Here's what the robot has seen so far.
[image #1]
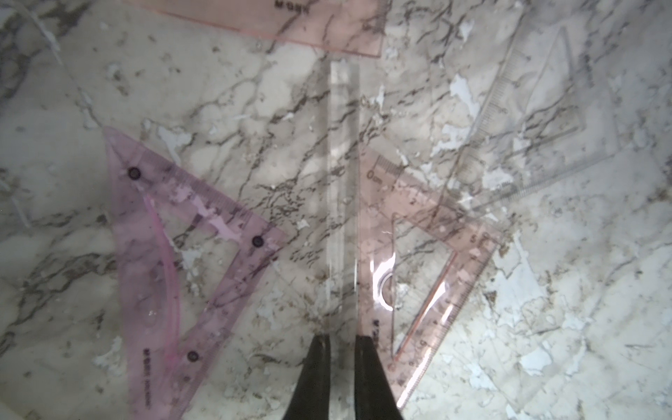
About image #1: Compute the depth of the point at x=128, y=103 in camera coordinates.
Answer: The camera is 0.083 m from the point at x=128, y=103.
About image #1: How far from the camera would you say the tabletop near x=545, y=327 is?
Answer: Estimated at 0.111 m.
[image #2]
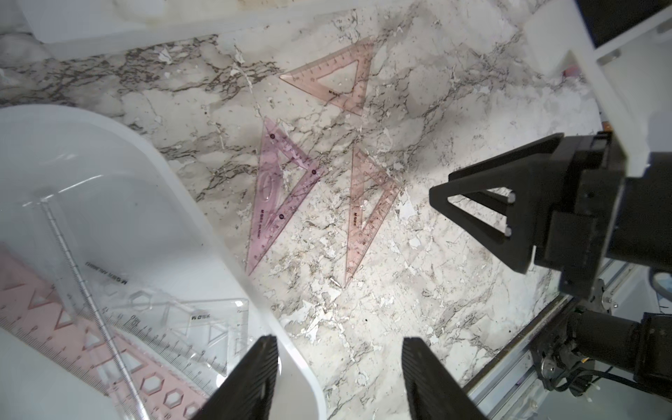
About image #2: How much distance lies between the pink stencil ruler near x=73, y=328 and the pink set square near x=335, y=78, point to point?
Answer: Best guess: 0.276 m.
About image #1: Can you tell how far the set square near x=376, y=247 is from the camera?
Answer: Its depth is about 0.098 m.
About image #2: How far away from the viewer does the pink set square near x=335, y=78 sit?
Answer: The pink set square near x=335, y=78 sits about 0.238 m away.
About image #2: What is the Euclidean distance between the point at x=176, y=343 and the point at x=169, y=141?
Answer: roughly 0.146 m
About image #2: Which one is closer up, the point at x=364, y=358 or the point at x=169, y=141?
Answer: The point at x=169, y=141, it seems.
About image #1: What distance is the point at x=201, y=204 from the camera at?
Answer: It's 0.089 m away.
